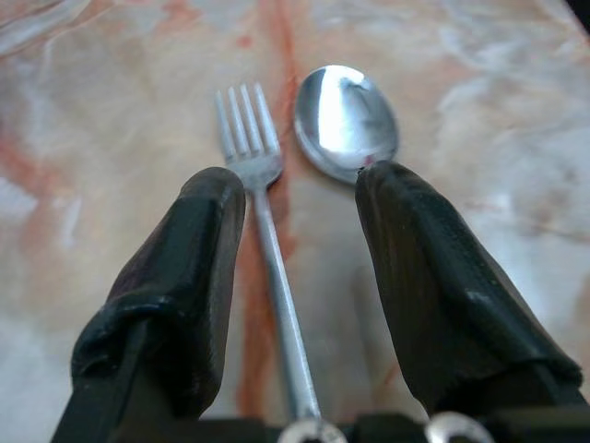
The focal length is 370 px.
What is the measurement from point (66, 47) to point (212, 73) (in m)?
0.085

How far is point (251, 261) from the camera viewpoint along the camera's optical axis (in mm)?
117

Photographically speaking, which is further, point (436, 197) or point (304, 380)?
point (304, 380)

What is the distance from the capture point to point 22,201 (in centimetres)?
13.8

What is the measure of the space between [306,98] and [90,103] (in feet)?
0.322

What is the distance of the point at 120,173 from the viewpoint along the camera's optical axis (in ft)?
0.470

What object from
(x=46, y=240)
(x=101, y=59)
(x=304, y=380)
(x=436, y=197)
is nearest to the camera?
(x=436, y=197)

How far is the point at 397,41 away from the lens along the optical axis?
0.181 metres

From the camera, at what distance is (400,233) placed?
71 millimetres

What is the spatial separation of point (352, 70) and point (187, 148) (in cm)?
7.4

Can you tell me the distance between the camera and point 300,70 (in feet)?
0.559

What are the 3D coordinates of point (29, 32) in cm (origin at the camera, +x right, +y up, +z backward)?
(-14.4, 10.0, -20.3)

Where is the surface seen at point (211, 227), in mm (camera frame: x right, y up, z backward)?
(-15, -2, -66)

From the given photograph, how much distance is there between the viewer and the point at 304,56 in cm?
17.6

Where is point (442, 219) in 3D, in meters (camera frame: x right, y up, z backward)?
(0.026, 0.000, -0.065)

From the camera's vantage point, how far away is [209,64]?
177 millimetres

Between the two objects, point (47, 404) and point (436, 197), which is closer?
point (436, 197)

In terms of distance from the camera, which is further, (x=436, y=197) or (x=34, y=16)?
(x=34, y=16)

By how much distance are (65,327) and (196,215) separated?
0.247 feet

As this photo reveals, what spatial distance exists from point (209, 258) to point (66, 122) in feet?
0.456

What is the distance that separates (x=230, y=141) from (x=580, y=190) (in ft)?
0.424

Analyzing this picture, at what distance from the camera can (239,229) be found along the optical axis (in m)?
0.103

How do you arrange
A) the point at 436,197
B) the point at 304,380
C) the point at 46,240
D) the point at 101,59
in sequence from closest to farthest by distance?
1. the point at 436,197
2. the point at 304,380
3. the point at 46,240
4. the point at 101,59
